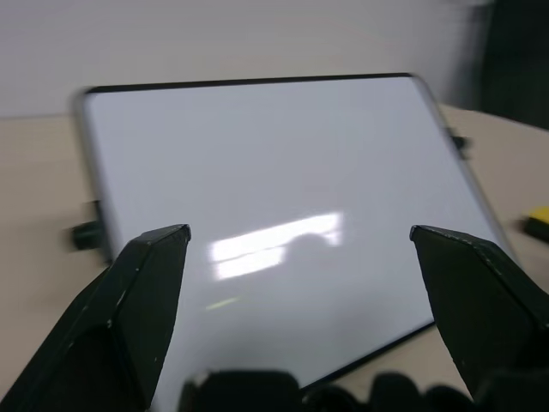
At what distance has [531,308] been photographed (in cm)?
6.0

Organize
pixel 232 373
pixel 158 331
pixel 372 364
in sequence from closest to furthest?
pixel 232 373 < pixel 158 331 < pixel 372 364

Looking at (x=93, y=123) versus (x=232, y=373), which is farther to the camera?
(x=93, y=123)

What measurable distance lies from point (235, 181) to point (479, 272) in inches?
5.94

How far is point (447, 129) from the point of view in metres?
0.29

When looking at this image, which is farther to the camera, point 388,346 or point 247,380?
point 388,346

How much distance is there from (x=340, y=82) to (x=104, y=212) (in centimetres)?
19.9

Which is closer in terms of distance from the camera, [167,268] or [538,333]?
[538,333]

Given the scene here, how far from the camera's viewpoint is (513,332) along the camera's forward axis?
6.3cm

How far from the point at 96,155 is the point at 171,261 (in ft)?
0.42

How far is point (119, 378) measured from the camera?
0.06 metres

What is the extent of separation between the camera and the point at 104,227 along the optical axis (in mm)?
165

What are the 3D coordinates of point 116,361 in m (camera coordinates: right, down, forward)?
(-0.029, 0.028, 0.061)

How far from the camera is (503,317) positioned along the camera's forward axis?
65mm

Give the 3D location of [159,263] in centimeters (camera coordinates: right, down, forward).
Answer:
(-2.6, 1.3, 7.7)

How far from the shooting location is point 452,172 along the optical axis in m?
0.27

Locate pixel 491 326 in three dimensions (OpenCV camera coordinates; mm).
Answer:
(45, 25, 69)

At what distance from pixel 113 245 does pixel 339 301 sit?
12.0 cm

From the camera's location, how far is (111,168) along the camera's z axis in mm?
181

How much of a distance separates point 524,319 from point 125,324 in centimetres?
7.3

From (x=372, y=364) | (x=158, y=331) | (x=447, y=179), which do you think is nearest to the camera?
(x=158, y=331)

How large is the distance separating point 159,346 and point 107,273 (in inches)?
0.86

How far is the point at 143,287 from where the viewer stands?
6.8 centimetres
